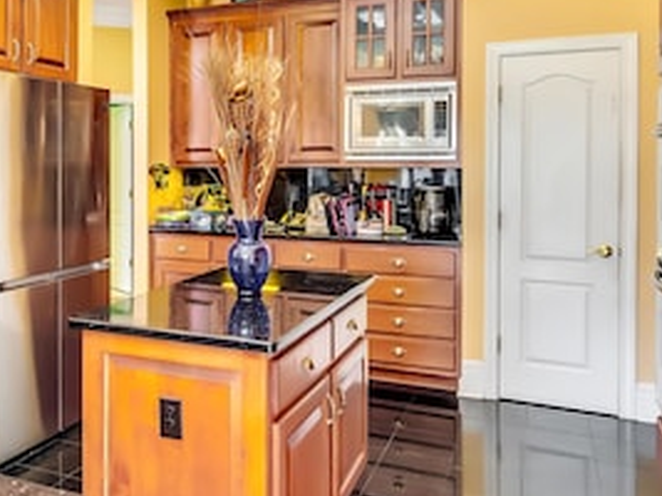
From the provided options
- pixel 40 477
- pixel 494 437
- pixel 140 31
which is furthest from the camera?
pixel 140 31

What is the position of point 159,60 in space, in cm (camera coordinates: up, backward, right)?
(138, -487, -127)

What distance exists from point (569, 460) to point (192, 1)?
373 centimetres

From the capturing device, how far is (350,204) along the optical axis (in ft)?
15.6

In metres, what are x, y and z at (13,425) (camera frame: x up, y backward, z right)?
(-0.81, -3.09, -1.46)

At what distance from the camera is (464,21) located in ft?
13.9

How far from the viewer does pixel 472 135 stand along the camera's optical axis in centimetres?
434

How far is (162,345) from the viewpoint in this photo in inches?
76.6

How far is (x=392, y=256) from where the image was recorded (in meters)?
4.38

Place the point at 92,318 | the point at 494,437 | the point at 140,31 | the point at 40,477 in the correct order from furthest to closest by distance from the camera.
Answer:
the point at 140,31 → the point at 494,437 → the point at 40,477 → the point at 92,318

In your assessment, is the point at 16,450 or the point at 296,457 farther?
the point at 16,450

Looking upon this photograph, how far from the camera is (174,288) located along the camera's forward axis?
8.16 ft

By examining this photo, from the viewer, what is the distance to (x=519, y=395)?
14.4 ft

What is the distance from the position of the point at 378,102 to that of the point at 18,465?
2.91 m

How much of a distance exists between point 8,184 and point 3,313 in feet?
1.91

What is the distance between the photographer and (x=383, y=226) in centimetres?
465

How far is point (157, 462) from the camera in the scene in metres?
2.00

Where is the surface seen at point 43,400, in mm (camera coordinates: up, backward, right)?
(-734, -3265, -1399)

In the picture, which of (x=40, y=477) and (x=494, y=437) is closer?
(x=40, y=477)

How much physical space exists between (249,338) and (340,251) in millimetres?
2564

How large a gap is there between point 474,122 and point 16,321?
2827 millimetres

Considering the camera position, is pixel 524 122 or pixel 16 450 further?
pixel 524 122

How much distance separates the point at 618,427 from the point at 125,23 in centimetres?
561
